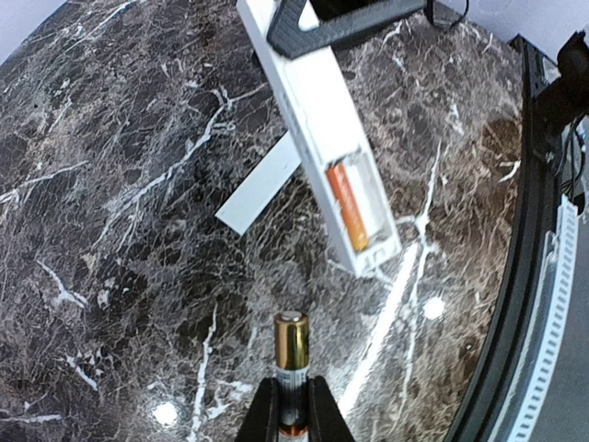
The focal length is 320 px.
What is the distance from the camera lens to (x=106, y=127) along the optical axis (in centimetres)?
27.3

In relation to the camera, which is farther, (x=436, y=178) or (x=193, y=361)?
(x=436, y=178)

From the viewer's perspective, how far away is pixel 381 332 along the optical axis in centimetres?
24.5

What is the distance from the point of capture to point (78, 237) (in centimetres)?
24.0

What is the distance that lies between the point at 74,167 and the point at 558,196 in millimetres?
573

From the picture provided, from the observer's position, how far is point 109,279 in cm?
23.4

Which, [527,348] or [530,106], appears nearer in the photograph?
[527,348]

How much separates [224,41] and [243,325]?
30.0cm

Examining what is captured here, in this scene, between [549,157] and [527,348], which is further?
[549,157]

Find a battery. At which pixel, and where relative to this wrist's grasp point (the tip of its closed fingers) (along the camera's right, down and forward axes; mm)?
(291,345), offset (-1, -19, -8)

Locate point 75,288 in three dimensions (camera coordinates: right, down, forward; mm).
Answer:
(-184, 57, 227)

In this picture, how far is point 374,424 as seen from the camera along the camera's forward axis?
22.2 cm

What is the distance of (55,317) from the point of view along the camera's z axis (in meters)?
0.218

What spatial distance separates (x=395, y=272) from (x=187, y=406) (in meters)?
0.207

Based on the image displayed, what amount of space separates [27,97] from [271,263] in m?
0.360

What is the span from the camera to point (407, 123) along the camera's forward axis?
0.309 meters

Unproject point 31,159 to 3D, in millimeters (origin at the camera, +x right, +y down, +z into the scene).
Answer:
(-271, -66, 255)

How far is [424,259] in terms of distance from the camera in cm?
26.8
